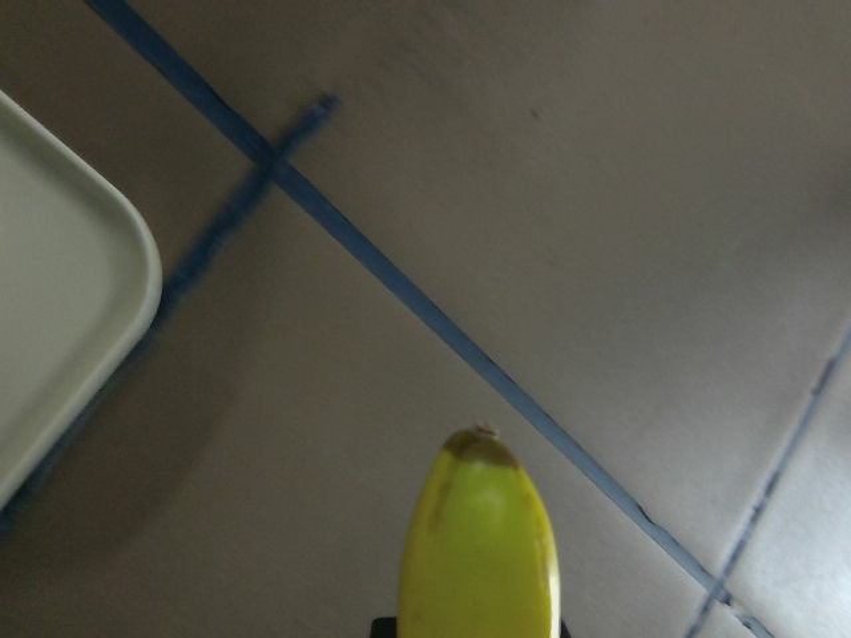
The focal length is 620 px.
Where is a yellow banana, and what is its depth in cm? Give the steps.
Position in the image: (480, 565)
Edges: (408, 531), (551, 531)
Size in the image = 551 - 408 = 143 px
Physical size ≈ 3.0 cm
Depth = focal length * physical size / size in the image = 620 * 3.0 / 143 = 13.0 cm
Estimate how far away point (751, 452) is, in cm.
36.9
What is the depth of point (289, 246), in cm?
24.1
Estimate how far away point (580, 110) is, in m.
0.293
